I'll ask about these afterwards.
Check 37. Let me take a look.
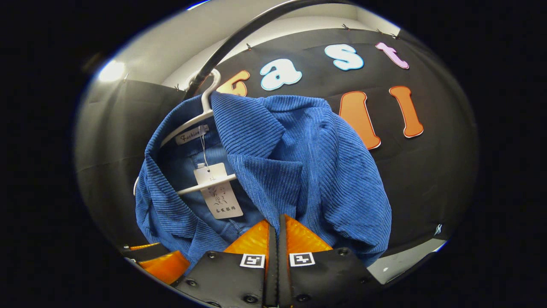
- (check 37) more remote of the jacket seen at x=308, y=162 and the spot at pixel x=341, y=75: the spot at pixel x=341, y=75
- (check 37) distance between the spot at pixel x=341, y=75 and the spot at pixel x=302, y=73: 208 mm
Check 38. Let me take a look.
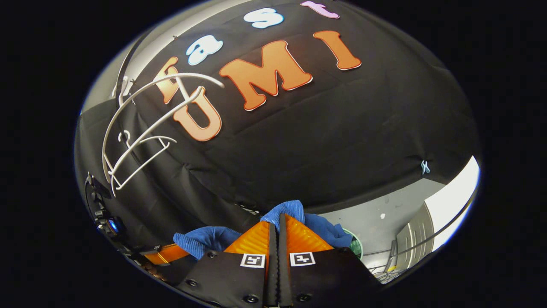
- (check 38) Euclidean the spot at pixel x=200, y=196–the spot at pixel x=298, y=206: 1007 mm
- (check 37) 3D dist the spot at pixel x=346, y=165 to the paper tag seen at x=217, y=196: 177 mm
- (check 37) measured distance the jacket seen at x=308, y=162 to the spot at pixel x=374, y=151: 577 mm
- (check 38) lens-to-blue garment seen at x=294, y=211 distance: 152 mm
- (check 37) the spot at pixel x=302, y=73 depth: 593 mm
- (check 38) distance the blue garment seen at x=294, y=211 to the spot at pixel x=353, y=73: 731 mm
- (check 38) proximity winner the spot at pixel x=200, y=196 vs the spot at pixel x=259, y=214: the spot at pixel x=200, y=196
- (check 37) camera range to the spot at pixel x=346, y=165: 153 mm
